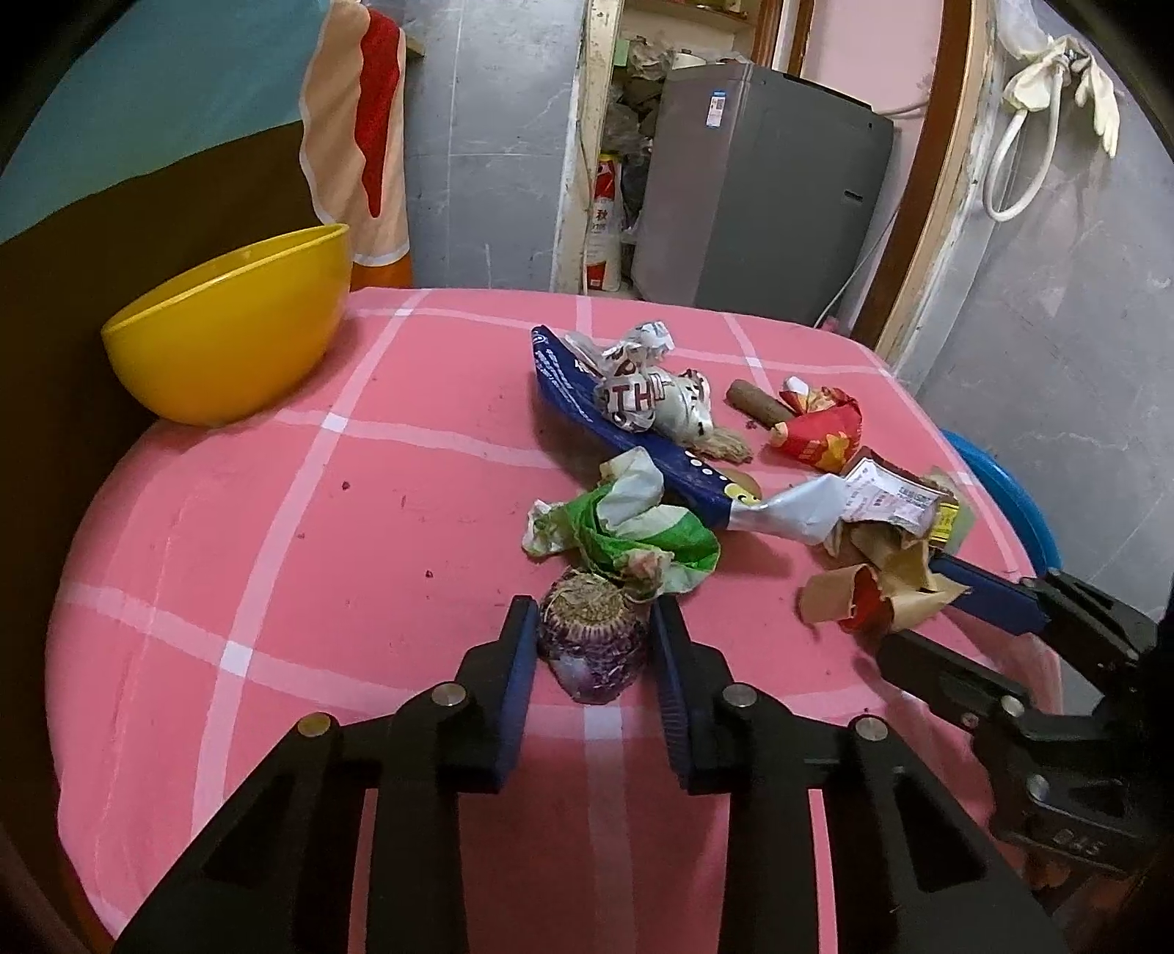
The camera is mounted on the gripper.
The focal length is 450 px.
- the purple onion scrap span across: 3.1cm
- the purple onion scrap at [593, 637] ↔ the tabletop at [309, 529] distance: 9.9cm
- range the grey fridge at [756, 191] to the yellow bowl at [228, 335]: 110.2cm
